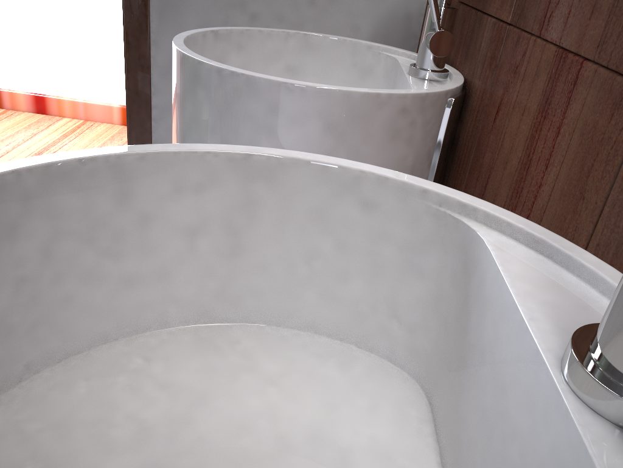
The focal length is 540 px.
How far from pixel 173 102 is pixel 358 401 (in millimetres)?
513

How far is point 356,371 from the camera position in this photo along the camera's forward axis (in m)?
0.43

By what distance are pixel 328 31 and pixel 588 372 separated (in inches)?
44.0

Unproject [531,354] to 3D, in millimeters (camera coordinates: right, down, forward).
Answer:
(103, 57, 253)

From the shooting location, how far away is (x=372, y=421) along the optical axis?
1.26 feet

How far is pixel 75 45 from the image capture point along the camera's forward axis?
2.80m

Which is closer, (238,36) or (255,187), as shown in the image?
(255,187)

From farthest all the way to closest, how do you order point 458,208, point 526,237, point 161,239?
point 161,239
point 458,208
point 526,237

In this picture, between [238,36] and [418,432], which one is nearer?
[418,432]

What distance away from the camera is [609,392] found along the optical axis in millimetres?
206

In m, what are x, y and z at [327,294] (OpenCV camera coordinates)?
(0.01, 0.05, 0.44)

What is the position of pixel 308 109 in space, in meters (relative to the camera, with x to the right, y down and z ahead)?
(0.00, -0.14, 0.61)

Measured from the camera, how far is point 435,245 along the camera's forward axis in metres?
0.38

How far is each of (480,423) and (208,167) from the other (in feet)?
0.80

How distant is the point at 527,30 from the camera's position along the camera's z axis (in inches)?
21.4

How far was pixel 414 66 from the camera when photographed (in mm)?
772

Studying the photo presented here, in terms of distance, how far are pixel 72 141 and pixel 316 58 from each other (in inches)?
82.0

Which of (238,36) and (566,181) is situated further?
(238,36)

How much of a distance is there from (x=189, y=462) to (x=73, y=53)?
9.69 feet

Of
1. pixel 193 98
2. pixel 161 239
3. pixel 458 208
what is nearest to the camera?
pixel 458 208

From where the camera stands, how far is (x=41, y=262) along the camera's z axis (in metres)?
0.35

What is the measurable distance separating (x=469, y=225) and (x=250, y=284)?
0.18 m

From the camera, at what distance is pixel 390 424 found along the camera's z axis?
1.26 ft
